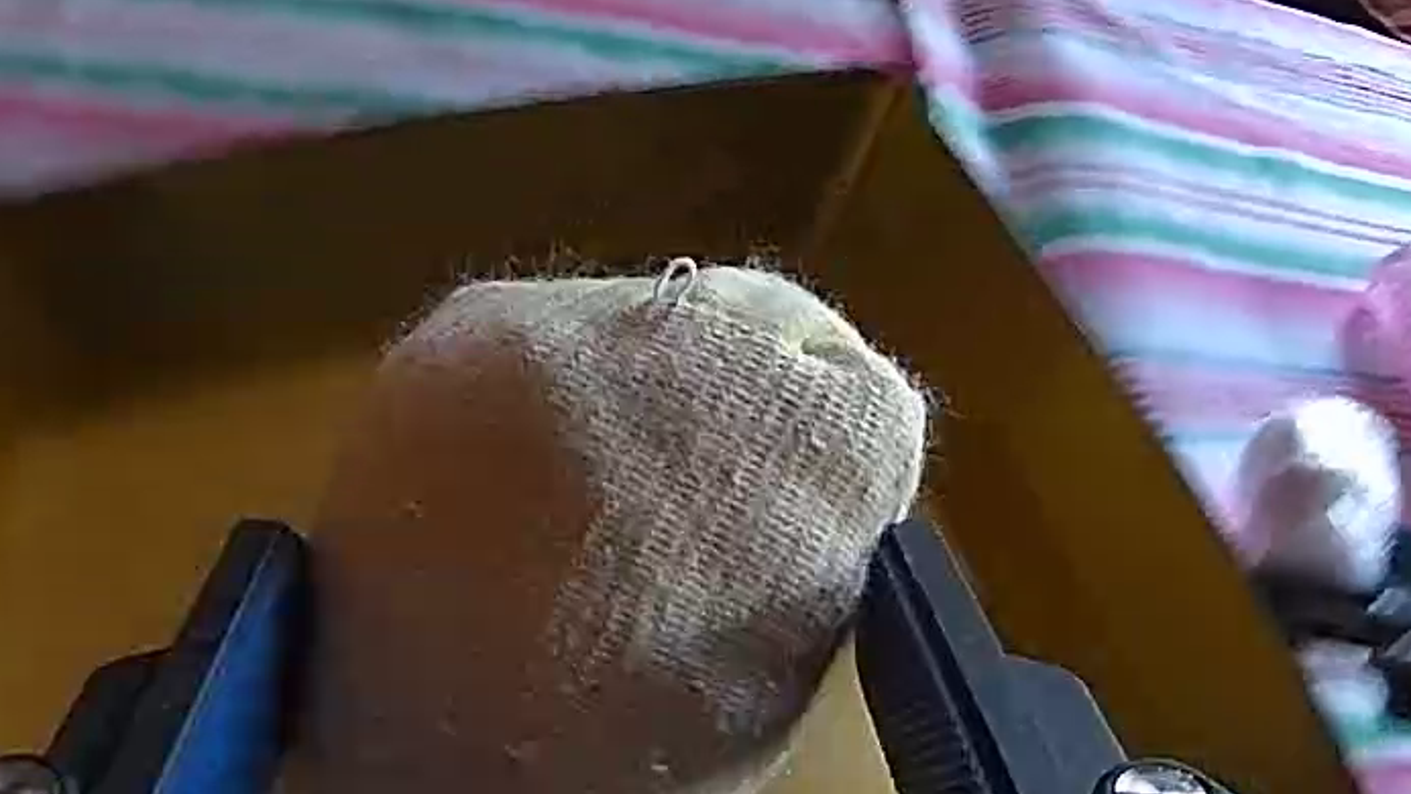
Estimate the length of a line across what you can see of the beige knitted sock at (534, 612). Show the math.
Physical size ≈ 5.4 cm
Edges: (312, 519), (800, 724)
Apparent size = √((800 - 312)² + (724 - 519)²) = 529 px
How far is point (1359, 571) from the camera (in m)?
0.271
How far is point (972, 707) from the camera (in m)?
0.093
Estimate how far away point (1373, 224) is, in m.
0.432
